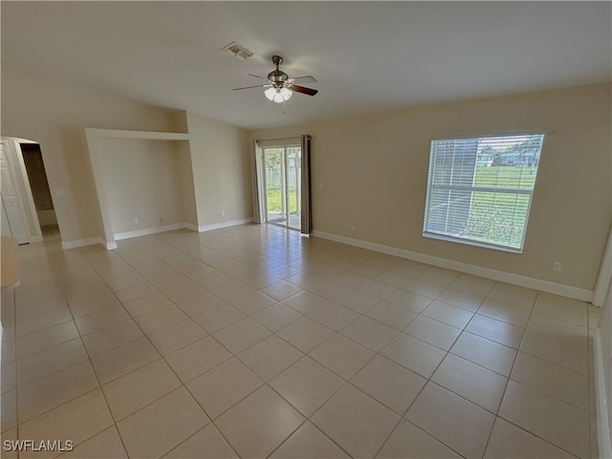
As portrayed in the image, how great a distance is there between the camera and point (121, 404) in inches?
73.8

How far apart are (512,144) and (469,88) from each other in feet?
2.99

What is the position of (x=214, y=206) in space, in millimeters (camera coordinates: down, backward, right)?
(-575, -6633, -2243)

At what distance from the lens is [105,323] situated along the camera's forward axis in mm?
2820

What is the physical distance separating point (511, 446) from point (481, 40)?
9.92ft

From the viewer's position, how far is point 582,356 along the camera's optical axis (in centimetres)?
229

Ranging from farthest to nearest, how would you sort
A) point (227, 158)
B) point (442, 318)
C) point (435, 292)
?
point (227, 158) → point (435, 292) → point (442, 318)

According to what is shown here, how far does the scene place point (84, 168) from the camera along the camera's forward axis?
5293mm

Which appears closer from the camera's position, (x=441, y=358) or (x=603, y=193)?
(x=441, y=358)

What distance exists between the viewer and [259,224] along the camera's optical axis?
24.0 feet

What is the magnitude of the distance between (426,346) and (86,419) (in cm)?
261

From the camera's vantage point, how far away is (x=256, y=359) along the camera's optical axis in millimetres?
2287

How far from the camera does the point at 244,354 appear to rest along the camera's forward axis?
2346 millimetres

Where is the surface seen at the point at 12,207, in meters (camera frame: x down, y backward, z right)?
(-0.43, -5.40, -5.86)

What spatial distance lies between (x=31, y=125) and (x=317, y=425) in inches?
252

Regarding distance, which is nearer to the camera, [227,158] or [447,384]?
[447,384]

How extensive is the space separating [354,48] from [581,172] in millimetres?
2856

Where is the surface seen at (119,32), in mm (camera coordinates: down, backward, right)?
(-2138, -2924, -2024)

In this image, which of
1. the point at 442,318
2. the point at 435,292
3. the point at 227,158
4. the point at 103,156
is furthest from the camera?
the point at 227,158

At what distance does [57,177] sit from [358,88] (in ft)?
18.4

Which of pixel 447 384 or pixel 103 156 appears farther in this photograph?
pixel 103 156

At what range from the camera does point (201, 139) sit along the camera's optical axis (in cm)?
608

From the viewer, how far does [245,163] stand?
23.4 feet
